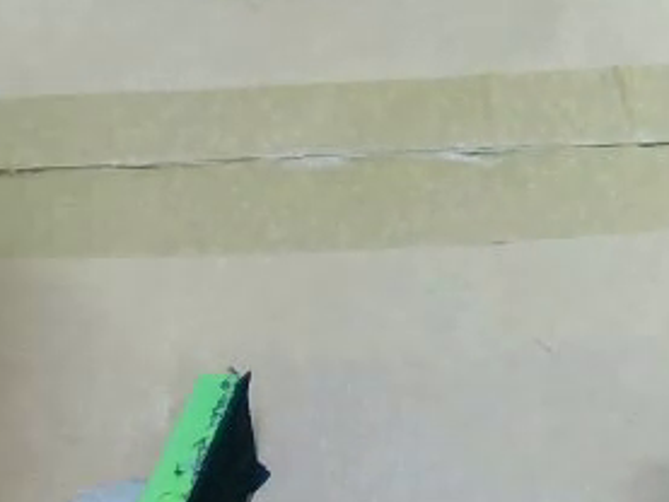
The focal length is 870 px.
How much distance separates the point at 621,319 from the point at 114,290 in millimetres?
103

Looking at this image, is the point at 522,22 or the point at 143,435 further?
the point at 522,22

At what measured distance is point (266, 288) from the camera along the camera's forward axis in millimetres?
175

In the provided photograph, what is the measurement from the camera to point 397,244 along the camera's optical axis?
0.179m

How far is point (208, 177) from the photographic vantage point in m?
0.194

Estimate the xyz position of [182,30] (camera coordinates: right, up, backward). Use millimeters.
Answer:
(-41, 58, -223)

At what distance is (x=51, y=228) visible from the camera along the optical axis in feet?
0.621

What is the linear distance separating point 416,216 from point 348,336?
0.106 feet

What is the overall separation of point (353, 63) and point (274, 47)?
0.071ft

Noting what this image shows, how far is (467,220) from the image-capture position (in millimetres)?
182

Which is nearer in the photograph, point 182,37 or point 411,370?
point 411,370

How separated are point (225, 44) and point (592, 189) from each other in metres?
0.100

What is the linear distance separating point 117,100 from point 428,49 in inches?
3.10

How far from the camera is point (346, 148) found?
19.6cm

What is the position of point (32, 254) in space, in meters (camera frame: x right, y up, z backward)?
(-0.067, -0.001, -0.185)

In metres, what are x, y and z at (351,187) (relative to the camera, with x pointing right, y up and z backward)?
(0.004, 0.014, -0.189)

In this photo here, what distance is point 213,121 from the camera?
0.203m

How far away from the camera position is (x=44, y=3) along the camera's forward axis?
23.7 centimetres

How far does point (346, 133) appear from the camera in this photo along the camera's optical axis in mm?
199

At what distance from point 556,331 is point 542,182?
38 mm

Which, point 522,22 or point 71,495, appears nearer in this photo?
point 71,495
